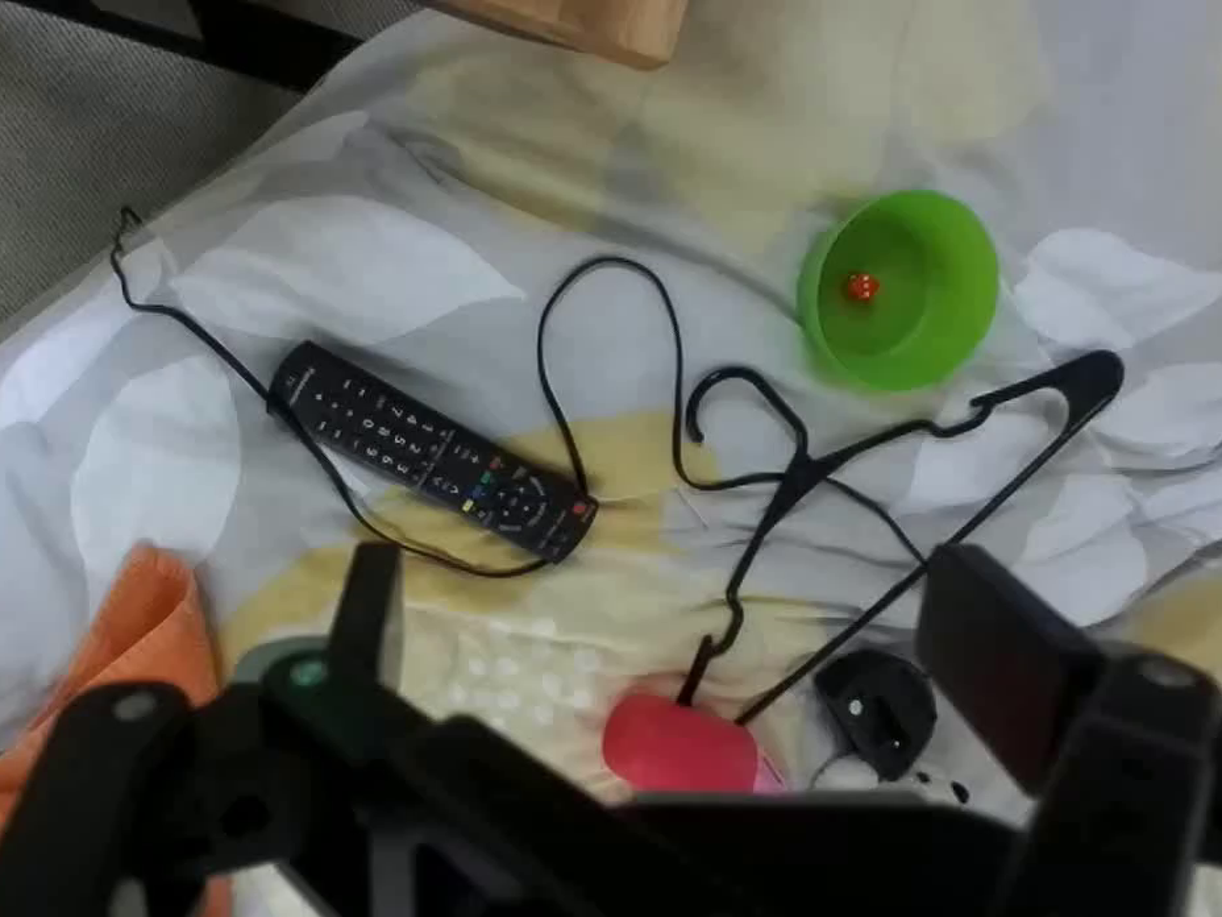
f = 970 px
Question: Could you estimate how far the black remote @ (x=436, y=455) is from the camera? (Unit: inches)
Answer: 22.7 inches

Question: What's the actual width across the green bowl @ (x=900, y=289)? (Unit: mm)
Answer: 123 millimetres

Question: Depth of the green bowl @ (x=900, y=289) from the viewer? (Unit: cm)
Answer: 61.7 centimetres

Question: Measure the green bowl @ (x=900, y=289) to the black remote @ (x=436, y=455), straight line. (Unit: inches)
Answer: 12.4 inches

